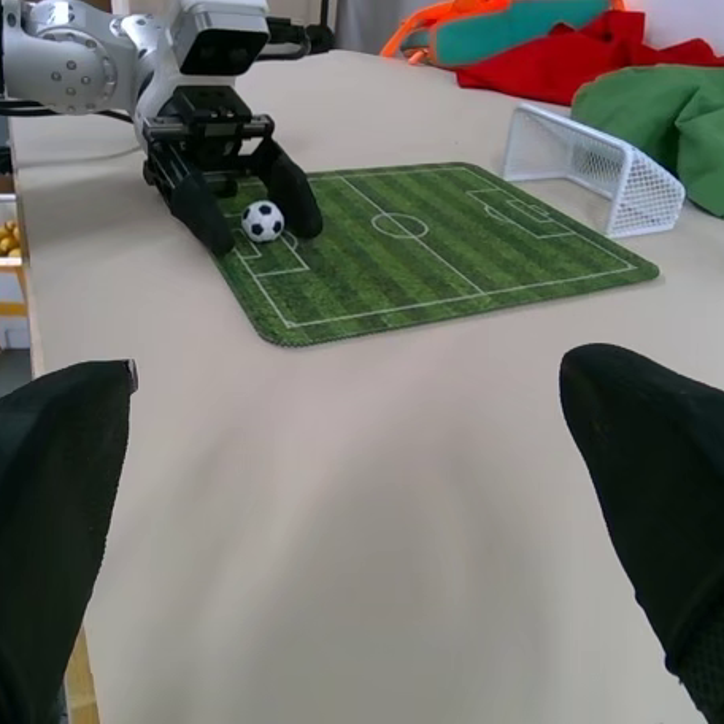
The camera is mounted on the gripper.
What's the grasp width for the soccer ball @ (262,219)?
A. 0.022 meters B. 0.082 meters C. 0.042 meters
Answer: A
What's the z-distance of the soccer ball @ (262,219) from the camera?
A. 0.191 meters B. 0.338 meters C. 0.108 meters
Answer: B
